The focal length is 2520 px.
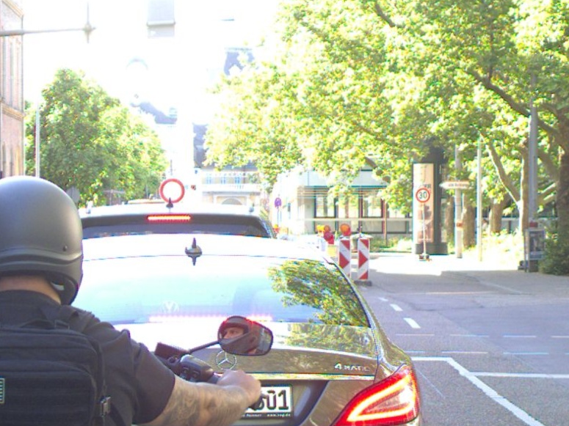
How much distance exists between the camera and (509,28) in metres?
72.1

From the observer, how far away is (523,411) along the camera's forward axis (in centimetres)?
2006

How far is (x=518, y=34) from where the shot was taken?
7014 centimetres

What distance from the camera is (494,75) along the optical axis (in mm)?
75781

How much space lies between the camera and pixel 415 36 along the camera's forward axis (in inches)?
2976

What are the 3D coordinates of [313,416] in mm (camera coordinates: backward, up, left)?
(-9620, -776, -109)

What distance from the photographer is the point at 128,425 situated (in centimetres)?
510

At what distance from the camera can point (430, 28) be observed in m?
72.2

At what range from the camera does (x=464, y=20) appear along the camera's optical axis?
70.4 m

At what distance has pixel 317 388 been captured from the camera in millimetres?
9873
